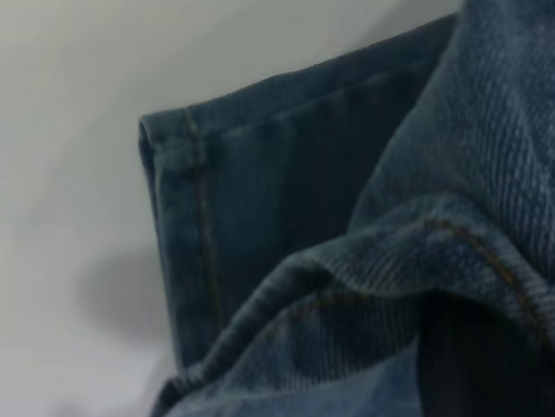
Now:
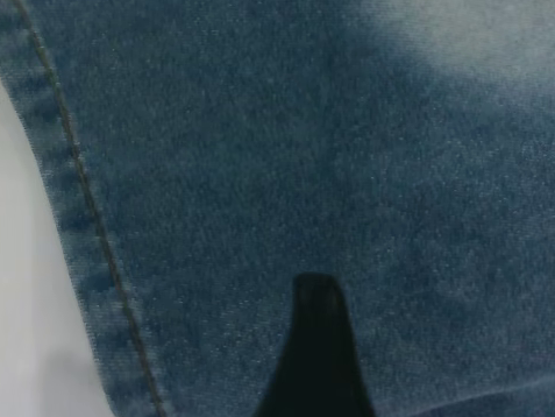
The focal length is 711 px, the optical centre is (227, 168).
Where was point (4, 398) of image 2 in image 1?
out of view
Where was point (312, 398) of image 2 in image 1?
on the gripper
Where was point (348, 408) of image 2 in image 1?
on the gripper
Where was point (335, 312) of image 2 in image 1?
on the gripper
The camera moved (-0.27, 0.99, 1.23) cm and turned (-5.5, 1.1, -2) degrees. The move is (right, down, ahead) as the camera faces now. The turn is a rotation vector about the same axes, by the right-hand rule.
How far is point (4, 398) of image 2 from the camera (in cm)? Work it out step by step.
Match in image 1: out of view, so can't triangulate
Depth by eye ~ 23.8 cm
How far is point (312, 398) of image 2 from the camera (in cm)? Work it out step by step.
Match in image 1: it moves with the camera, so can't triangulate
Depth by eye ~ 8.8 cm
